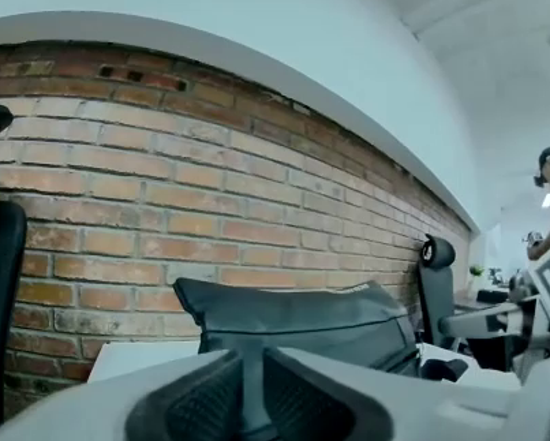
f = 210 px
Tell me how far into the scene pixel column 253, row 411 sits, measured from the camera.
10 cm

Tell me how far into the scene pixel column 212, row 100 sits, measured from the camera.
49 cm

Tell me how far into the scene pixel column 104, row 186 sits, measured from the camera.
35 cm

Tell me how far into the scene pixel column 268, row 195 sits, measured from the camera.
55 cm

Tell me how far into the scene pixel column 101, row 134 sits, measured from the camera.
35 cm

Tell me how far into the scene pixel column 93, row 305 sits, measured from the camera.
31 cm

